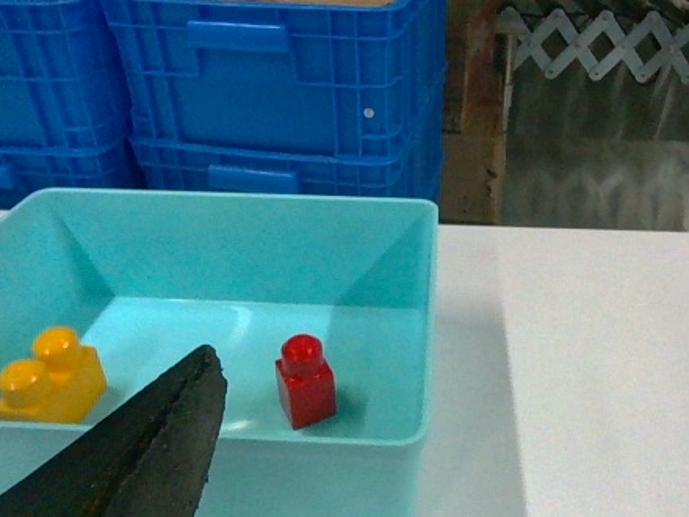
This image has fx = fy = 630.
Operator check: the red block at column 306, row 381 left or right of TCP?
left

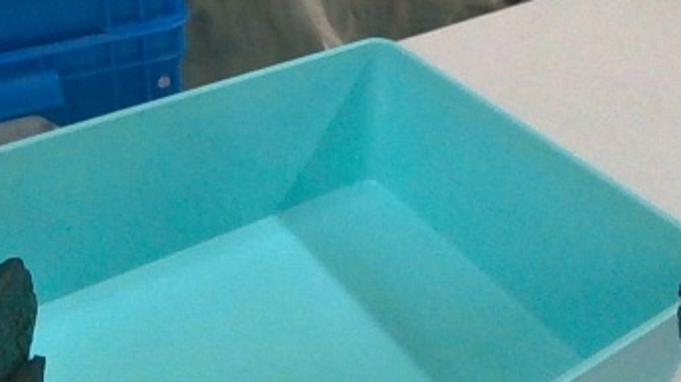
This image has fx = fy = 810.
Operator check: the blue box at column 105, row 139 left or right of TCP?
left

